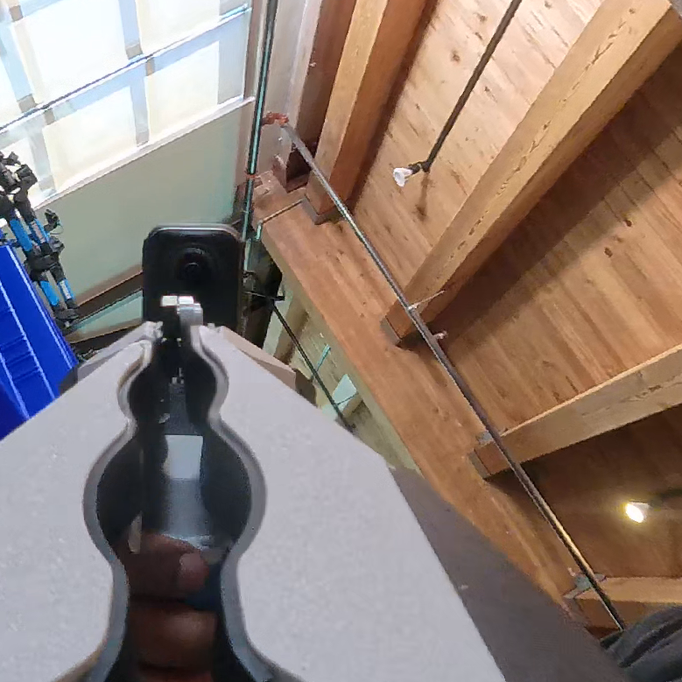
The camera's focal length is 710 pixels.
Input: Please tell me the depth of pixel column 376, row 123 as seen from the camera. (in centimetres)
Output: ~515 centimetres
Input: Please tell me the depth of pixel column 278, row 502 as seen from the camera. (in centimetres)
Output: ~9 centimetres
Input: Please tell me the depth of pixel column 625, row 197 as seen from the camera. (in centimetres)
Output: ~374 centimetres
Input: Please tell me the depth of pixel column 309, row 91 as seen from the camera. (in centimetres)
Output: ~515 centimetres
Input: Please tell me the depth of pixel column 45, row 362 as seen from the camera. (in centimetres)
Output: ~58 centimetres
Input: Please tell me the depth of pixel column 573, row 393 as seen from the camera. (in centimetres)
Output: ~475 centimetres
